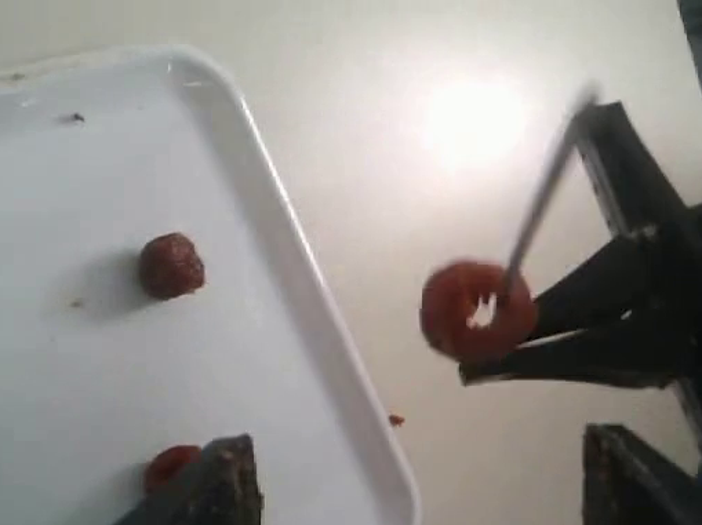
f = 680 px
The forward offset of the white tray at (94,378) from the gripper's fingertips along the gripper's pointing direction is 12 centimetres.
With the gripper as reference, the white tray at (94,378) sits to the left.
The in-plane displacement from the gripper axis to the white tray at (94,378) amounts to 11 centimetres to the left and 4 centimetres down.
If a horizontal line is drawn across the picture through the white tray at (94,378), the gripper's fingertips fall below it.
